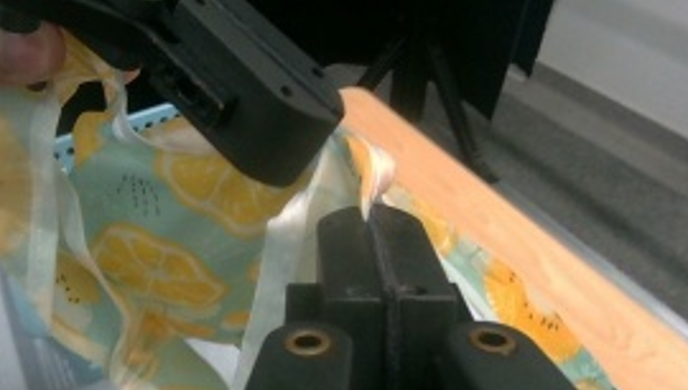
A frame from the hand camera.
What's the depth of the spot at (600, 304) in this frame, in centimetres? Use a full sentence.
The spot at (600, 304) appears at a camera distance of 49.9 cm.
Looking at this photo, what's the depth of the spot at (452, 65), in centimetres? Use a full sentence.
The spot at (452, 65) appears at a camera distance of 167.5 cm.
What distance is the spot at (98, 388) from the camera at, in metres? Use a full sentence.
The spot at (98, 388) has a depth from the camera of 0.397 m.
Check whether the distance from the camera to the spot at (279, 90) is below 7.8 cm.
Nope.
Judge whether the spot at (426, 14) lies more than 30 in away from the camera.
Yep.
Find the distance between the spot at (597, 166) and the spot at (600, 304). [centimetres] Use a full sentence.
The distance from the spot at (597, 166) to the spot at (600, 304) is 127.8 cm.
